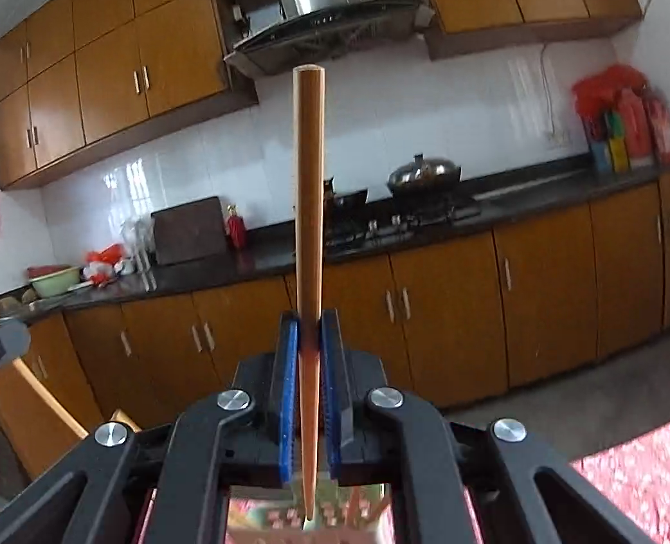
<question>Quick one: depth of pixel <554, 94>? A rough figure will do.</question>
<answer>roughly 165 cm</answer>
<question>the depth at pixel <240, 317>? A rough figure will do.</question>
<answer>roughly 146 cm</answer>
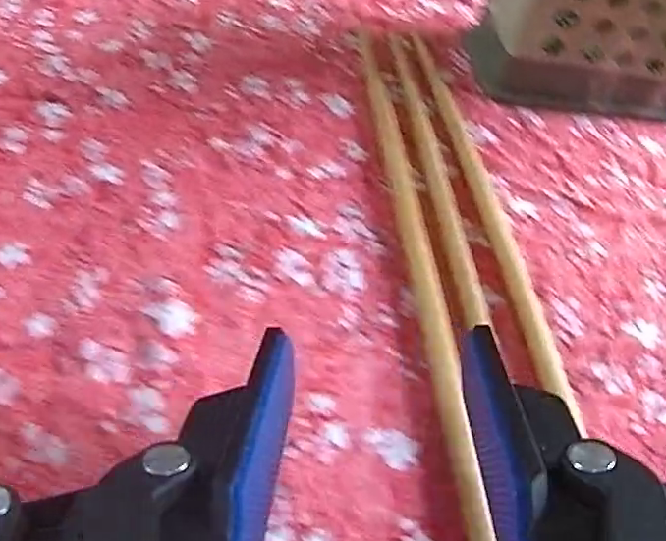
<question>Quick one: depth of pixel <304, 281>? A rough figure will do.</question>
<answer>roughly 18 cm</answer>
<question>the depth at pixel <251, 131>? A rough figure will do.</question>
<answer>roughly 21 cm</answer>
